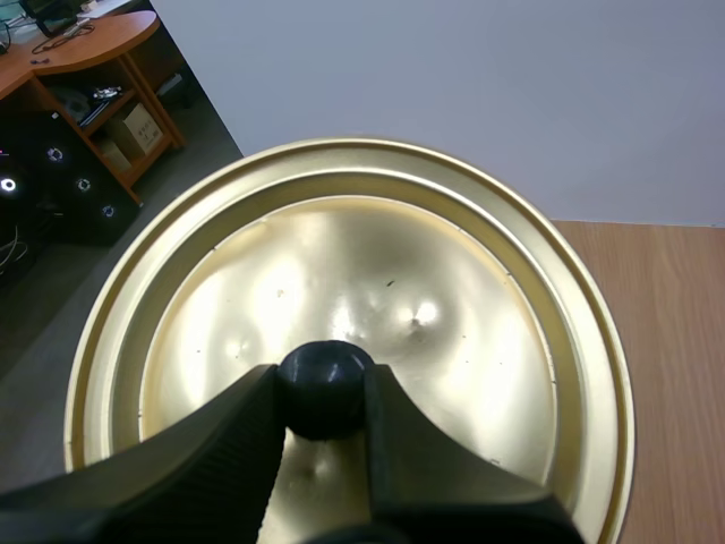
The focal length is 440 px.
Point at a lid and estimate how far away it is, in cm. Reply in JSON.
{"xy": [381, 246], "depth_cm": 14.7}
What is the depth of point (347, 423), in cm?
11.6
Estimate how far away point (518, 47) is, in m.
0.407
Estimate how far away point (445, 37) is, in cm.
42.0
